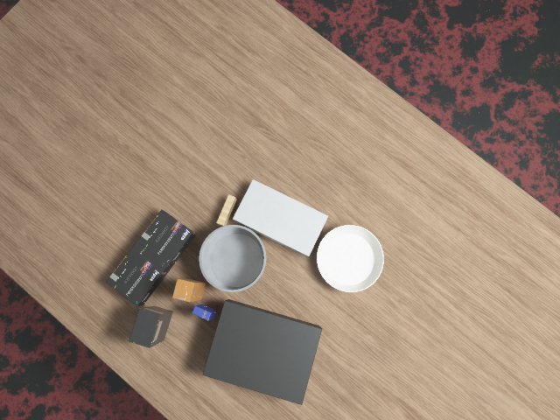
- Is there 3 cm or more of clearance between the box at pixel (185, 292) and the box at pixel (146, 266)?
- Yes.
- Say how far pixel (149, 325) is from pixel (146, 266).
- 12 cm.
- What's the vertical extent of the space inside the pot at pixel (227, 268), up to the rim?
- 7 cm.
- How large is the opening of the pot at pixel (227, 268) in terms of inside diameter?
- 11 cm.
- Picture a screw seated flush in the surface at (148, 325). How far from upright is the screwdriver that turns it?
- 0°.
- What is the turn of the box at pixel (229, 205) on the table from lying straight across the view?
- 68°.
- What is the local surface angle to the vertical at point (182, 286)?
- 90°.
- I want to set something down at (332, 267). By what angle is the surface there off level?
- 0°.
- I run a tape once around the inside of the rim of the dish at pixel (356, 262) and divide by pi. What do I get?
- 12 cm.
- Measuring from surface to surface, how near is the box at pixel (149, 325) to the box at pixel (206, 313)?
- 5 cm.
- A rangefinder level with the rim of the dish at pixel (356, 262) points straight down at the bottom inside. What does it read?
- 3 cm.
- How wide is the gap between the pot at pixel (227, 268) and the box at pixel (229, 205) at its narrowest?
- 1 cm.
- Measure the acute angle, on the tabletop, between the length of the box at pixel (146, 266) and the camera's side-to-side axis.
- 54°.
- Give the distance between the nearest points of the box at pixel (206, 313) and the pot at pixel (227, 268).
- 4 cm.
